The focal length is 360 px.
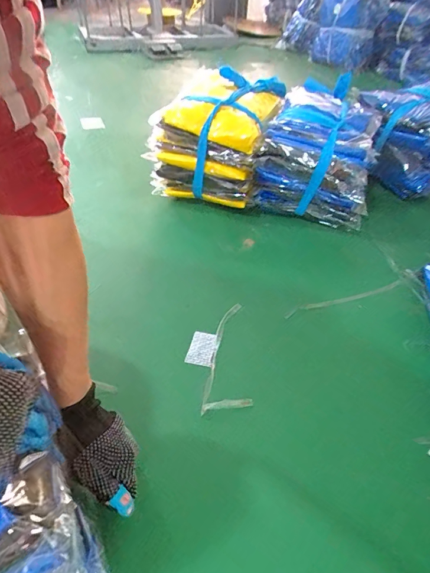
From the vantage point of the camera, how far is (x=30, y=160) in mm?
246

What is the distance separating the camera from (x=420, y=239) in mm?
804

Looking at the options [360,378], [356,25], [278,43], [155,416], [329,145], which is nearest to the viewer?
[155,416]

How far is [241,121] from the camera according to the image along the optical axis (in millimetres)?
747

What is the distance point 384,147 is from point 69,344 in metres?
0.871

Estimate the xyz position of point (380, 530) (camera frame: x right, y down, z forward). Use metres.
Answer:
(0.183, 0.270, 0.402)

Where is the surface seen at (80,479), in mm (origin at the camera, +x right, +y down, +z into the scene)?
(-129, 184, 347)

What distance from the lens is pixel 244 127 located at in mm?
741

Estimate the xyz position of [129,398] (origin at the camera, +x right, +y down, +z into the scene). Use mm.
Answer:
(-115, 149, 485)

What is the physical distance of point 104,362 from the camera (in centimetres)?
51.4

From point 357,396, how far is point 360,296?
0.193m

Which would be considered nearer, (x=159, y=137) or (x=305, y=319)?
(x=305, y=319)

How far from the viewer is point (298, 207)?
80.7 centimetres

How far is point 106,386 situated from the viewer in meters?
0.487

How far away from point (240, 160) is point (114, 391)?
1.681 feet

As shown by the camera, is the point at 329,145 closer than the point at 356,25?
Yes

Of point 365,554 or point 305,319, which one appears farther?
point 305,319

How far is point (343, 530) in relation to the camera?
1.333 ft

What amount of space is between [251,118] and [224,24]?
5.959 ft

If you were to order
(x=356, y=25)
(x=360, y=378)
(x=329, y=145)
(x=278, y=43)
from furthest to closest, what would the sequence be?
(x=278, y=43), (x=356, y=25), (x=329, y=145), (x=360, y=378)

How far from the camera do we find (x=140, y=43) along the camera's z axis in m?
1.882

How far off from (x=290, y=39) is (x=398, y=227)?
1.495 metres

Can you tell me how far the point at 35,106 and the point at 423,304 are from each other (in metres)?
0.650
